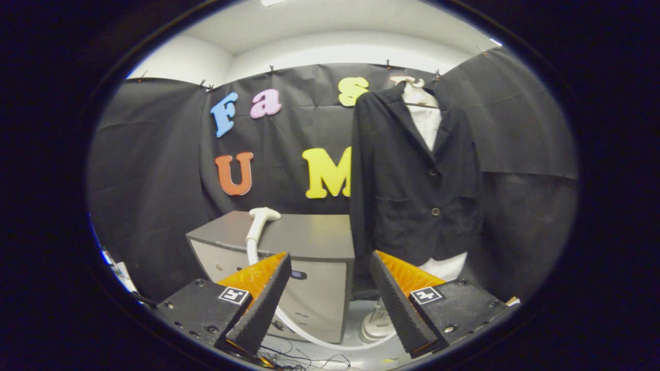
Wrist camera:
Which one's nearer, the grey cabinet near <304, 240> or the dark handle near <298, 275>? Return JSON. Answer: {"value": "dark handle"}
What distance is there between the dark handle near <298, 275> and the grey cabinet near <304, 240> (cm)? Return JSON. Answer: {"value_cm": 11}
What is the distance between the camera and the white shirt near <426, 121> (cm)? Return JSON. Answer: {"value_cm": 39}
is point <300, 90> nearer to camera compared to point <372, 154>
Return JSON. Answer: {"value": false}
Quick one: depth of the black jacket near <412, 180> (cm)? Return JSON. Answer: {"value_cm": 39}
Give the depth of point <455, 148> relative to the camera. I need it in cm. Return JSON. Answer: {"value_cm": 39}
What's the distance from my viewpoint to point <363, 95> (cm)? Return JSON. Answer: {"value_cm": 42}
Along the viewing direction, how far away is point <310, 110> (cm)? Return JSON. Answer: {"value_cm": 81}
